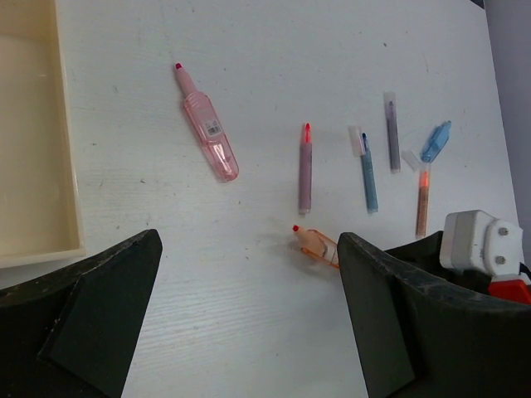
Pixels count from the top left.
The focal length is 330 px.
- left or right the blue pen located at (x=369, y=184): Right
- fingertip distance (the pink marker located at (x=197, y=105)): 19 cm
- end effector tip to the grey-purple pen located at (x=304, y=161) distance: 24 cm
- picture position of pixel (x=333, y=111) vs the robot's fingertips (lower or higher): Higher
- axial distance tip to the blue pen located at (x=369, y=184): 21 cm
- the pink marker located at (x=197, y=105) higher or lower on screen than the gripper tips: Higher
